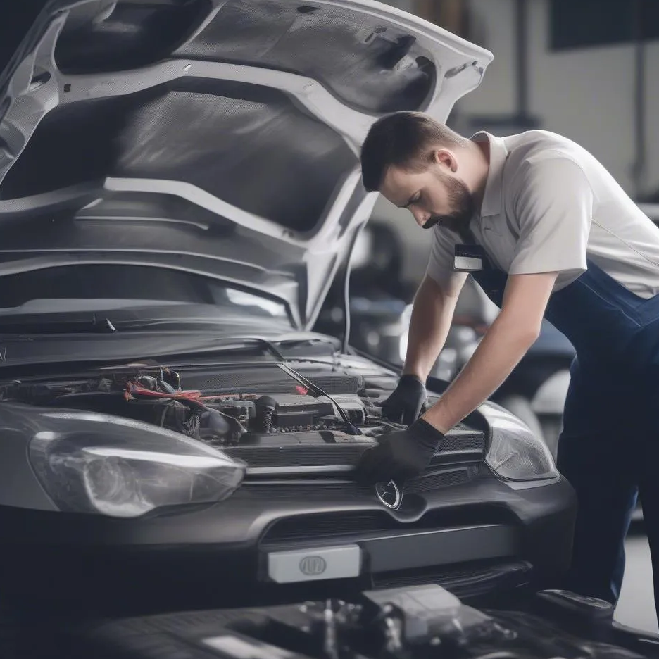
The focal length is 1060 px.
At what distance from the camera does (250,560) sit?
203cm

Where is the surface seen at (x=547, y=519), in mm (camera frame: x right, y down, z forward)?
(509, 445, 2466)

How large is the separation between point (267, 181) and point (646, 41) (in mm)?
6370

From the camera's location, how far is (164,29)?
2.43 m

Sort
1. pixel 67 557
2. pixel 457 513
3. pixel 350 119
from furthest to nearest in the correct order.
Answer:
pixel 350 119
pixel 457 513
pixel 67 557

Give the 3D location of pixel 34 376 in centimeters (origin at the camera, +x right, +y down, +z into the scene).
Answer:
(-72, 11, 259)

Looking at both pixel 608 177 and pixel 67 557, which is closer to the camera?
pixel 67 557

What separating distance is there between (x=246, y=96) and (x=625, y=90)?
23.3 ft

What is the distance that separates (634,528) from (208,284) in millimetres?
2128

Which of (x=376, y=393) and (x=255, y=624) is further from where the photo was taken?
(x=376, y=393)

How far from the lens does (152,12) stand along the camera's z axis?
2.36 metres

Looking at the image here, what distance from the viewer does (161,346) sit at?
2789 mm

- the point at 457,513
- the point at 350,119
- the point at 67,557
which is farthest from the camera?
the point at 350,119

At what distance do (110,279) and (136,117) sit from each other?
53cm

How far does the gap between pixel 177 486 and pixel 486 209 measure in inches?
38.8

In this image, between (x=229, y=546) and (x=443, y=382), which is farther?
(x=443, y=382)

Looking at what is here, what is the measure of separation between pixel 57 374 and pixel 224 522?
0.79 m

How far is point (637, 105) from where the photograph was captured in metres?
9.03

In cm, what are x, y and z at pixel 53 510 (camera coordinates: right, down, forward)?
(-51, 33, 196)

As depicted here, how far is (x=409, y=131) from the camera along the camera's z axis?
2380 millimetres

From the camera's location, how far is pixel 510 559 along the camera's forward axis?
7.89 feet

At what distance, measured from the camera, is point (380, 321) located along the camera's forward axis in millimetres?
5630

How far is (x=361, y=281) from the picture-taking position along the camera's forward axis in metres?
7.01
